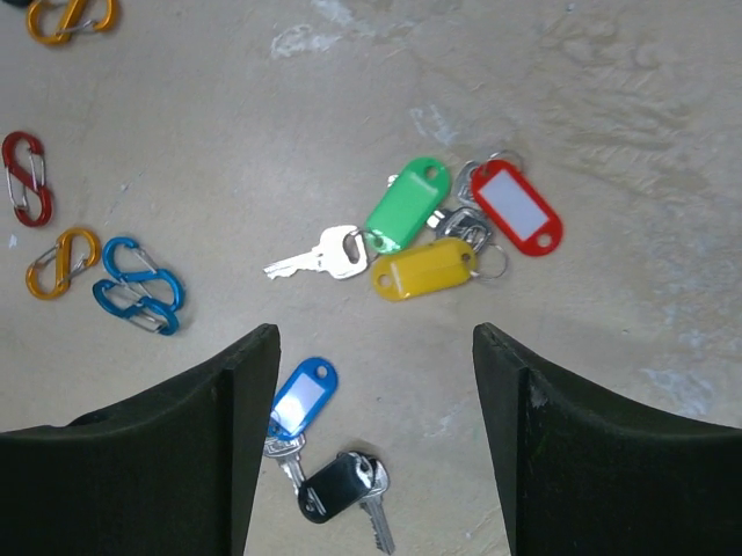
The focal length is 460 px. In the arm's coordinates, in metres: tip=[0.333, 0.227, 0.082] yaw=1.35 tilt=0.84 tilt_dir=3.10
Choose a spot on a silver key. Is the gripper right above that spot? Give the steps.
Silver key: pixel (319, 256)
Where the gripper would land: (405, 307)
Gap right in the picture ≈ -0.041 m
Gap up in the picture ≈ 0.025 m
Picture right, in the arm's axes = (cos(yaw), sin(yaw)) = (cos(1.35), sin(1.35)) = (0.219, 0.976)
Picture up, in the arm's axes = (-sin(yaw), cos(yaw)) = (-0.976, 0.219)
Move = gap right · picture right + gap up · picture up = -0.041 · (0.219, 0.976) + 0.025 · (-0.976, 0.219) = (-0.033, -0.035) m
Target = tip + move = (0.333, 0.227) + (-0.033, -0.035) = (0.300, 0.192) m
Length of the move = √((-0.033)² + (-0.035)²) = 0.048 m
Lined up (within 0.02 m)? 0.048 ≥ 0.02, so no
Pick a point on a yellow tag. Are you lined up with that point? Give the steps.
Yellow tag: pixel (423, 269)
Where the gripper would land: (405, 307)
Gap right in the picture ≈ 0.009 m
Gap up in the picture ≈ 0.018 m
Picture right, in the arm's axes = (cos(yaw), sin(yaw)) = (cos(1.35), sin(1.35)) = (0.219, 0.976)
Picture up, in the arm's axes = (-sin(yaw), cos(yaw)) = (-0.976, 0.219)
Move = gap right · picture right + gap up · picture up = 0.009 · (0.219, 0.976) + 0.018 · (-0.976, 0.219) = (-0.016, 0.013) m
Target = tip + move = (0.333, 0.227) + (-0.016, 0.013) = (0.317, 0.240) m
Length of the move = √((-0.016)² + 0.013²) = 0.021 m
Lined up (within 0.02 m)? 0.021 ≥ 0.02, so no
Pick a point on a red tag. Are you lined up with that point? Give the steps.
Red tag: pixel (517, 206)
Where the gripper would land: (405, 307)
Gap right in the picture ≈ 0.050 m
Gap up in the picture ≈ 0.046 m
Picture right, in the arm's axes = (cos(yaw), sin(yaw)) = (cos(1.35), sin(1.35)) = (0.219, 0.976)
Picture up, in the arm's axes = (-sin(yaw), cos(yaw)) = (-0.976, 0.219)
Move = gap right · picture right + gap up · picture up = 0.050 · (0.219, 0.976) + 0.046 · (-0.976, 0.219) = (-0.034, 0.059) m
Target = tip + move = (0.333, 0.227) + (-0.034, 0.059) = (0.299, 0.286) m
Length of the move = √((-0.034)² + 0.059²) = 0.068 m
Lined up (within 0.02 m)? 0.068 ≥ 0.02, so no
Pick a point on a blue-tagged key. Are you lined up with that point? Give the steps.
Blue-tagged key: pixel (297, 403)
Where the gripper would land: (405, 307)
Gap right in the picture ≈ -0.056 m
Gap up in the picture ≈ -0.049 m
Picture right, in the arm's axes = (cos(yaw), sin(yaw)) = (cos(1.35), sin(1.35)) = (0.219, 0.976)
Picture up, in the arm's axes = (-sin(yaw), cos(yaw)) = (-0.976, 0.219)
Move = gap right · picture right + gap up · picture up = -0.056 · (0.219, 0.976) + (-0.049) · (-0.976, 0.219) = (0.036, -0.065) m
Target = tip + move = (0.333, 0.227) + (0.036, -0.065) = (0.369, 0.162) m
Length of the move = √(0.036² + (-0.065)²) = 0.074 m
Lined up (within 0.02 m)? 0.074 ≥ 0.02, so no
